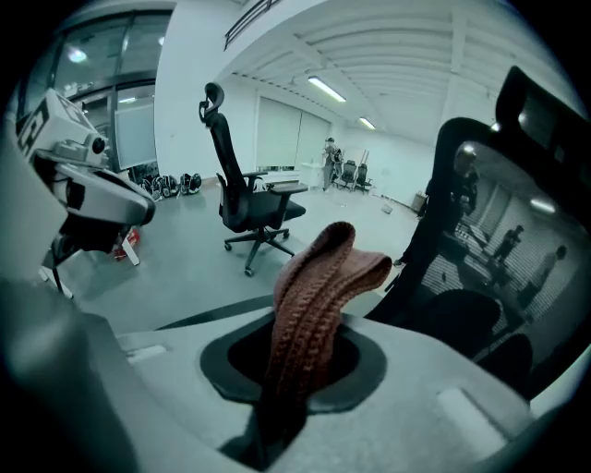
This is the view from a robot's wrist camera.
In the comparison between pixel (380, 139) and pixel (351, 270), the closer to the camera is pixel (351, 270).
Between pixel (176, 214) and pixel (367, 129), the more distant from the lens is pixel (367, 129).
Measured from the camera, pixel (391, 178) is 4.44 m away.
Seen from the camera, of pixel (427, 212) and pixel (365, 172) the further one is pixel (365, 172).
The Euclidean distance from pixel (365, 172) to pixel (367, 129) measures 1.69 m.
